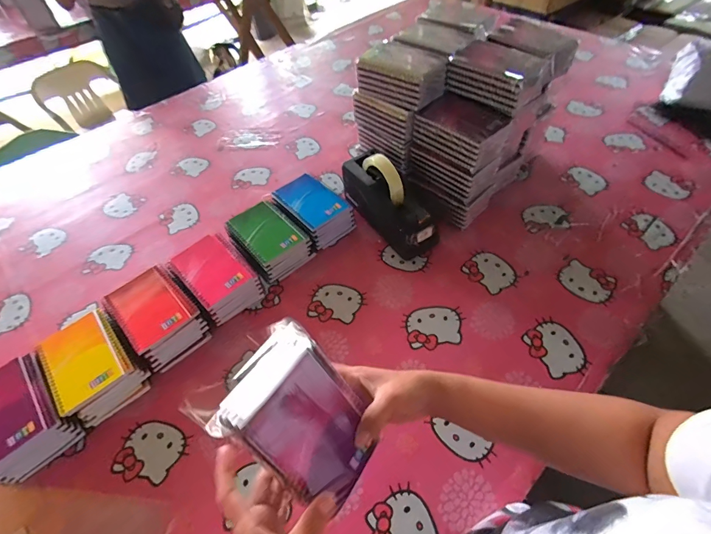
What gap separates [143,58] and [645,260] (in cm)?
179.9

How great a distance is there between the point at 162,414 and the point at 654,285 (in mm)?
766

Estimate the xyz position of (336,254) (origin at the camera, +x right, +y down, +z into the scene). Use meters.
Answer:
(-0.035, -0.022, 0.666)

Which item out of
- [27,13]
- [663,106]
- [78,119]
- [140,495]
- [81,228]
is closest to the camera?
[140,495]

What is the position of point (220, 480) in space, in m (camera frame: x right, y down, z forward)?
(-0.120, 0.189, 0.328)

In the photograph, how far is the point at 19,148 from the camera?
1.635m

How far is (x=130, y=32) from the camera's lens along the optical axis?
142.6 cm

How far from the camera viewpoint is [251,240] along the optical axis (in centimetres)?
61.3

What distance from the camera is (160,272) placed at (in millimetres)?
588

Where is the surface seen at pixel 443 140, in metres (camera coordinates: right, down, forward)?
(0.143, -0.206, 0.602)

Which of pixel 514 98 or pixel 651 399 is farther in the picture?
pixel 651 399

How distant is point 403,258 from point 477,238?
13.7 cm

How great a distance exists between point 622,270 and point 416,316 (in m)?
0.348

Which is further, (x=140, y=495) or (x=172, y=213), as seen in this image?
(x=172, y=213)

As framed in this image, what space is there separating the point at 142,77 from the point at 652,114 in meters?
1.774

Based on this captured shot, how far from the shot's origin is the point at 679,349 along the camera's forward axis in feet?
4.729

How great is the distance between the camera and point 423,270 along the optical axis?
627mm

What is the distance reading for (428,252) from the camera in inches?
25.44

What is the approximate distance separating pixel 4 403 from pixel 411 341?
538 millimetres

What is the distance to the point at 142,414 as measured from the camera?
50.9cm

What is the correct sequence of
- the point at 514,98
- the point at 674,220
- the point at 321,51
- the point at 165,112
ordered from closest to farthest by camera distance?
the point at 514,98 → the point at 674,220 → the point at 165,112 → the point at 321,51

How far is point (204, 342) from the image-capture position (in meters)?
0.573

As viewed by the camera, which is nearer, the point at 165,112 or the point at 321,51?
the point at 165,112
